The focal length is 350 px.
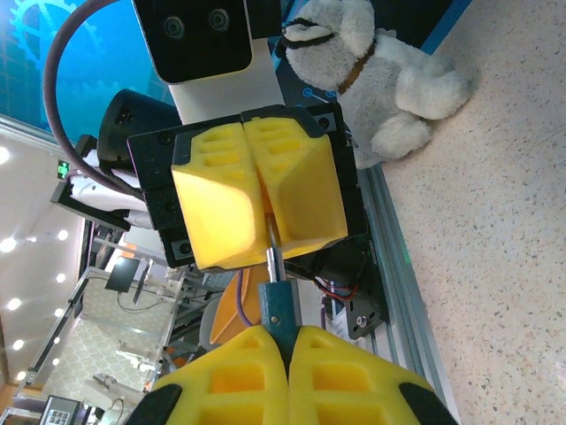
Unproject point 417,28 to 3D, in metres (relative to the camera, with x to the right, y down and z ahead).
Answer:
(0.223, -0.313, 0.573)

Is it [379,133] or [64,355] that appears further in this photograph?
[64,355]

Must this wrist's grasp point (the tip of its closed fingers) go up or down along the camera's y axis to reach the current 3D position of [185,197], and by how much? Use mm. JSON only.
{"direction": "up", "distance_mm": 40}

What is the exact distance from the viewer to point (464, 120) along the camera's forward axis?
403 millimetres

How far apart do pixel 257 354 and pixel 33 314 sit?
5.397 metres

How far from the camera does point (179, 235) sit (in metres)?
0.171

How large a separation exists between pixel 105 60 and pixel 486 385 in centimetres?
72.8

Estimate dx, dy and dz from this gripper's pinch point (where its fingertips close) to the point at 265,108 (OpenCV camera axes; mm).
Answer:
(-9, -80, 53)

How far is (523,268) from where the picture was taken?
10.80 inches

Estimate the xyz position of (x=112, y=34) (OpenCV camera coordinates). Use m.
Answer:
(-0.297, -0.313, 0.593)

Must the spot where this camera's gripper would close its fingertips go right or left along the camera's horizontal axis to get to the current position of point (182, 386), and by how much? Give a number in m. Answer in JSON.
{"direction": "left", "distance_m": 0.020}

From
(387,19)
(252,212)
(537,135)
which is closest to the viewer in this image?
(252,212)

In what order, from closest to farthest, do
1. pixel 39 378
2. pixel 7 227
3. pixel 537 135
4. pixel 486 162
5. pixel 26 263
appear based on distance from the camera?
pixel 537 135
pixel 486 162
pixel 39 378
pixel 7 227
pixel 26 263

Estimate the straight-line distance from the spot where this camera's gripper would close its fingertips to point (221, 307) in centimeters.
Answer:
89.4

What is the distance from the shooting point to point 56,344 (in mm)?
3172

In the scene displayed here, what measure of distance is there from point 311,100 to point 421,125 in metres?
0.267

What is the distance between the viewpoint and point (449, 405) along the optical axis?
290 mm

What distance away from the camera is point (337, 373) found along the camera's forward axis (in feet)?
0.237

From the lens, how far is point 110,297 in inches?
134.15

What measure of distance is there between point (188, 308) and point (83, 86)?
3.255 metres

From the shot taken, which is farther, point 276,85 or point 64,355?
point 64,355

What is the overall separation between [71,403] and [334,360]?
314.5cm

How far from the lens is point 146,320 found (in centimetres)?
337.3

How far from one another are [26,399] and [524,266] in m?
3.443

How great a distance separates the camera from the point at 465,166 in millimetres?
375

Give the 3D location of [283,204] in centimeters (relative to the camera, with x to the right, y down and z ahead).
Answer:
(0.0, -0.3, 8.7)

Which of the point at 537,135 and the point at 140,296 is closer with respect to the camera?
the point at 537,135
